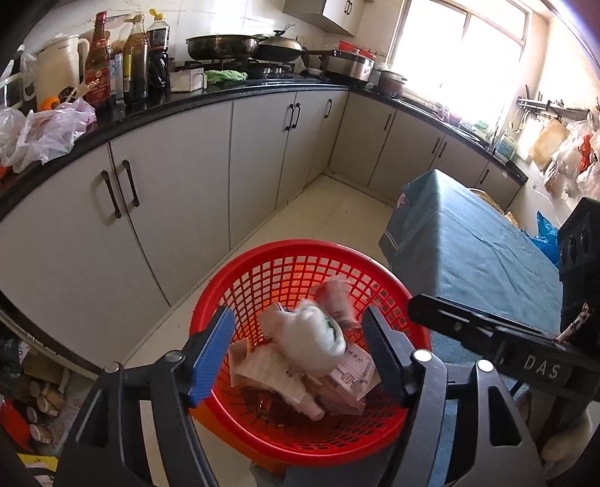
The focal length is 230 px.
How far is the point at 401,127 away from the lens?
4.292 ft

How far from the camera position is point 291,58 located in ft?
2.952

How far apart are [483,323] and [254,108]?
32.14 inches

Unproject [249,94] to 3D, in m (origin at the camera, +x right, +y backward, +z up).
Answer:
(-0.156, -0.598, 0.489)

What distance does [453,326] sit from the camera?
0.106m

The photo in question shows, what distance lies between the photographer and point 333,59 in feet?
3.923

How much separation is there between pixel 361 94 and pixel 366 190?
757 mm

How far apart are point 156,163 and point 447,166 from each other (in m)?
1.651

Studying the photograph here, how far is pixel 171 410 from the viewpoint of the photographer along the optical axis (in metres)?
0.047

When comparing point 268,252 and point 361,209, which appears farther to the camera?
point 361,209

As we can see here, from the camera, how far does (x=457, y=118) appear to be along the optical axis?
1374mm

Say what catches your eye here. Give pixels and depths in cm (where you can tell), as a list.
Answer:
- white knitted cloth wad [311, 337]
- blue cloth [468, 244]: 32.3 cm
- red mesh basket [300, 245]

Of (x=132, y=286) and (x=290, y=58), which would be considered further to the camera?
(x=290, y=58)

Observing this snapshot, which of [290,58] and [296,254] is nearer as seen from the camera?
[296,254]

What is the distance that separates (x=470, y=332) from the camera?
93 mm

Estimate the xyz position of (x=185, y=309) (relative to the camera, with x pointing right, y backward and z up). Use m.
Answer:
(-0.479, -0.869, -0.255)

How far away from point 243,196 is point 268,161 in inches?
7.69

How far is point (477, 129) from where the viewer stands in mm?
1361
